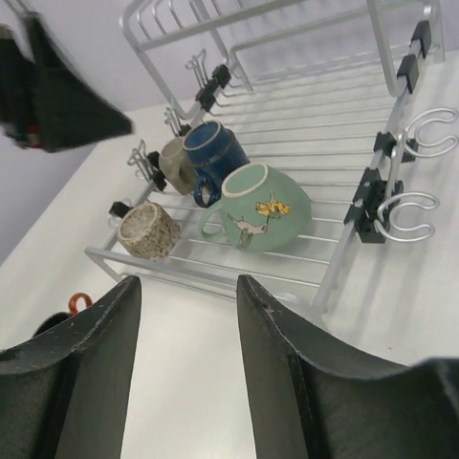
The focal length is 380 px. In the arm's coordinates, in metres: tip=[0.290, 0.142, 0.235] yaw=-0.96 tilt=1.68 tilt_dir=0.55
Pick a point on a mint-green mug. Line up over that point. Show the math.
Mint-green mug: pixel (265, 207)
Where the gripper would land: (333, 447)
Gap right in the picture ≈ 0.009 m (as if seen from straight overhead; perspective puts the point's pixel left of the landing spot)
Gap up in the picture ≈ 0.177 m
Picture right, in the arm's axes = (cos(yaw), sin(yaw)) = (cos(-0.96), sin(-0.96)) = (0.574, -0.819)
Picture up, in the arm's axes = (-sin(yaw), cos(yaw)) = (0.819, 0.574)
Move = gap right × picture right + gap up × picture up = 0.009 × (0.574, -0.819) + 0.177 × (0.819, 0.574) = (0.150, 0.094) m
New position = tip + move = (0.290, 0.142) + (0.150, 0.094) = (0.440, 0.236) m
Length of the move = √(0.150² + 0.094²) = 0.177 m
Lined up already (within 0.02 m)? 0.177 ≥ 0.02, so no
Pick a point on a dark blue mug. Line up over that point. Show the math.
Dark blue mug: pixel (215, 153)
Where the gripper would land: (333, 447)
Gap right in the picture ≈ -0.026 m
Gap up in the picture ≈ 0.263 m
Picture right, in the arm's axes = (cos(yaw), sin(yaw)) = (cos(-0.96), sin(-0.96)) = (0.574, -0.819)
Picture up, in the arm's axes = (-sin(yaw), cos(yaw)) = (0.819, 0.574)
Move = gap right × picture right + gap up × picture up = -0.026 × (0.574, -0.819) + 0.263 × (0.819, 0.574) = (0.200, 0.172) m
New position = tip + move = (0.290, 0.142) + (0.200, 0.172) = (0.490, 0.314) m
Length of the move = √(0.200² + 0.172²) = 0.264 m
Lined up already (within 0.02 m)? 0.264 ≥ 0.02, so no
